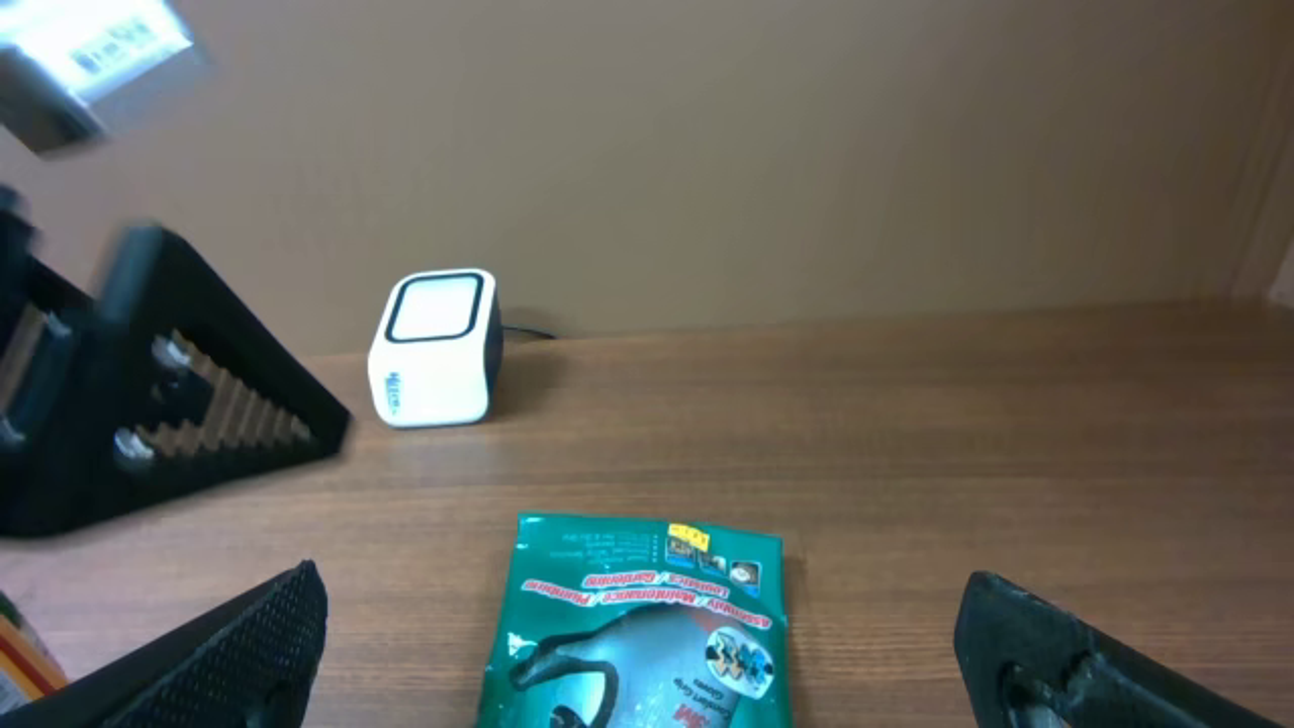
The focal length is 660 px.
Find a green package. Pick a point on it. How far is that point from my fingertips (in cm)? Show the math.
Where the fingertips would meet: pixel (639, 602), depth ≈ 9.5 cm
Green package: pixel (639, 640), depth ≈ 28.0 cm
Ahead = object depth - fingertip depth = 28.0 - 9.5 = 18.5 cm
Right of the fingertips ≈ 0.0 cm
Down from the fingertips ≈ 8.4 cm
Total distance = √(ahead² + right² + down²) = √(18.5² + 0.0² + 8.4²) = 20.3 cm
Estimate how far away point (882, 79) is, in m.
0.533
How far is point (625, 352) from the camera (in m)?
0.606
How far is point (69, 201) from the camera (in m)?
0.605
